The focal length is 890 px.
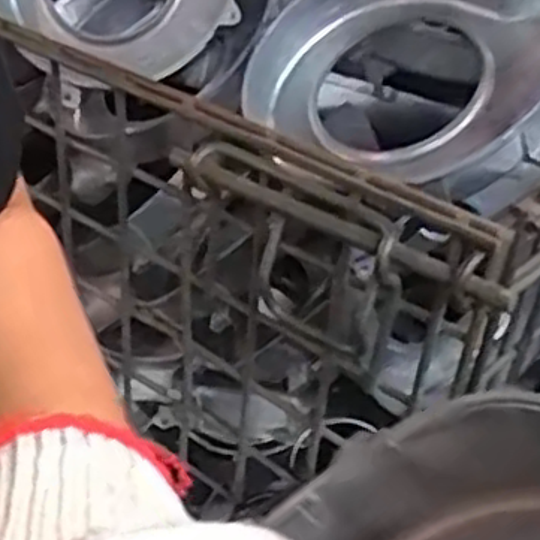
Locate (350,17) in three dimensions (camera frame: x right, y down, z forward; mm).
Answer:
(42, -133, 499)

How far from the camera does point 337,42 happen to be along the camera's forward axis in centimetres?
50.2

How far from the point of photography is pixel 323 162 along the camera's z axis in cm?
41.3

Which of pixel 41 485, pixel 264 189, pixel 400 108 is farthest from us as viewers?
pixel 400 108

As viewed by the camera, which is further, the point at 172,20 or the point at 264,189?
the point at 172,20

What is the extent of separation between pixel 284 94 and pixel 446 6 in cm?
9.3

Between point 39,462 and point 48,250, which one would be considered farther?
point 48,250

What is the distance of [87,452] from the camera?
19.7cm

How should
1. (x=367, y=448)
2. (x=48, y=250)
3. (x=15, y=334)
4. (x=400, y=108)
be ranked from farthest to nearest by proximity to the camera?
(x=400, y=108) → (x=48, y=250) → (x=15, y=334) → (x=367, y=448)

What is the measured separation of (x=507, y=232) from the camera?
369 millimetres

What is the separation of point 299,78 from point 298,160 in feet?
0.305

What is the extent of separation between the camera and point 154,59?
0.566 m

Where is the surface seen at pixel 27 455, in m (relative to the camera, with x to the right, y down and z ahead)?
(-0.054, 0.041, 0.194)

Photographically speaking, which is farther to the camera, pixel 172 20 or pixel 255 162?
pixel 172 20

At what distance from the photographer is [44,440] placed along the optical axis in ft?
0.648

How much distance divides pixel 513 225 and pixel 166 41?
27.8cm

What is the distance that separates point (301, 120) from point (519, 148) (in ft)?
0.402

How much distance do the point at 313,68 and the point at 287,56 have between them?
1.5 cm

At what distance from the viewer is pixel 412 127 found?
58.5 centimetres

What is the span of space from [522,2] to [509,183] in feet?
0.289

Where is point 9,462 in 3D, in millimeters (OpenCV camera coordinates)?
(-58, 43, 192)

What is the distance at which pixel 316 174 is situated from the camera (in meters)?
0.415

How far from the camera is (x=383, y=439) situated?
0.681 feet
